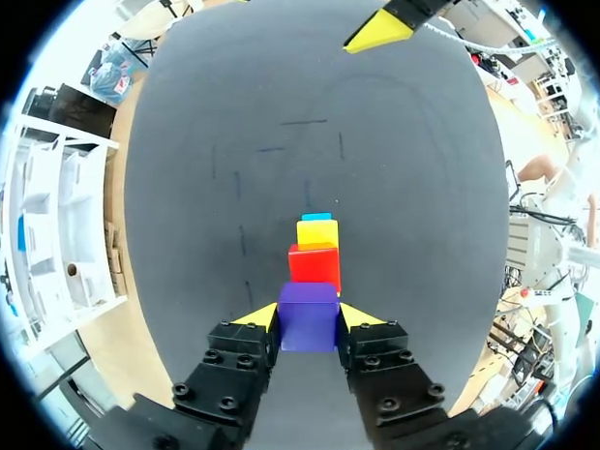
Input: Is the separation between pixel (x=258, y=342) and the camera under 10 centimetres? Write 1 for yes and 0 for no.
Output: 1
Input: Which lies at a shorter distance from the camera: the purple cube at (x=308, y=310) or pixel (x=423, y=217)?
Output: the purple cube at (x=308, y=310)
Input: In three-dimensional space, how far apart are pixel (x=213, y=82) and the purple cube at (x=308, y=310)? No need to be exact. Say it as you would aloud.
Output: thirty-two centimetres
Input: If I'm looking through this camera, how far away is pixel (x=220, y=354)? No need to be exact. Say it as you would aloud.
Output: six centimetres
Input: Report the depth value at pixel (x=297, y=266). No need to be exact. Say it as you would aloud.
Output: twelve centimetres
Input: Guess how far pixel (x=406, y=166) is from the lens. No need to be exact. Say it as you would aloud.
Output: twenty-three centimetres
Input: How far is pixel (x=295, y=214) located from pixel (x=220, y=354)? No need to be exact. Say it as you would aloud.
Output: nineteen centimetres
